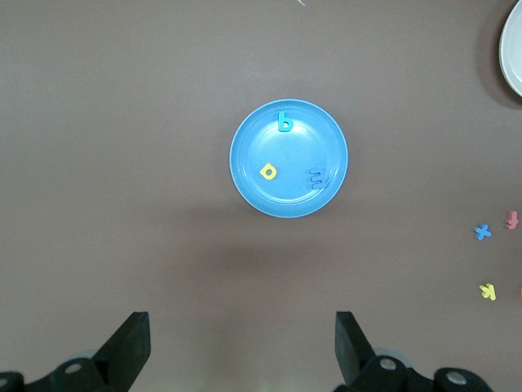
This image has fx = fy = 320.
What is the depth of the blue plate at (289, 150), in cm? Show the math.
True size ≈ 19.7 cm
Edge pixels: (289, 99), (289, 217)
Size in pixels = 217 - 99 = 118 px
Depth = focal length · true size / size in pixels = 320 · 19.7 / 118 = 53.4 cm
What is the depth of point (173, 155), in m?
0.548
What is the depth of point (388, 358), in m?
0.106
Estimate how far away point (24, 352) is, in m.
0.622
